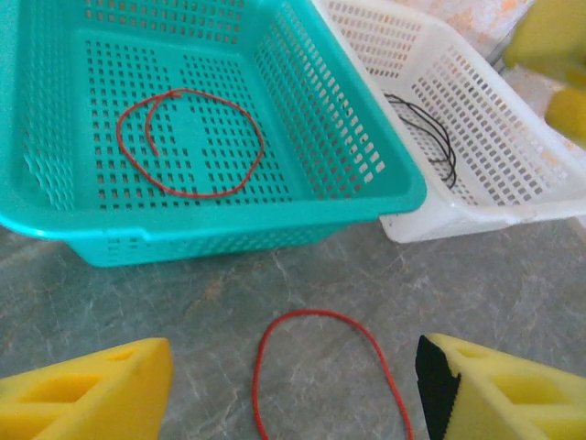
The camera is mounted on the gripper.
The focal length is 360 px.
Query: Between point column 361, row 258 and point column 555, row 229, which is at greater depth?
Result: point column 555, row 229
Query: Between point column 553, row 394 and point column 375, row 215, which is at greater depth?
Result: point column 375, row 215
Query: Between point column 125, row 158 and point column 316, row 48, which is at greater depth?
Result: point column 316, row 48
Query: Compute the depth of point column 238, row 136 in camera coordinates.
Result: 37.1 centimetres
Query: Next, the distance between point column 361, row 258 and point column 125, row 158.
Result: 22.9 centimetres
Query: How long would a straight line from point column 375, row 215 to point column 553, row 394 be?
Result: 16.4 centimetres
